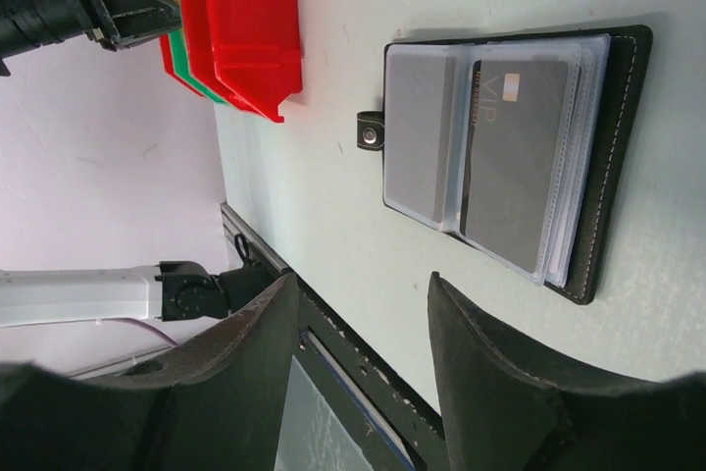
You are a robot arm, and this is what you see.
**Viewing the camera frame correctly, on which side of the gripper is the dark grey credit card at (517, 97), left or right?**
right

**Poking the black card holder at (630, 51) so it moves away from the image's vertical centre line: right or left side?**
left

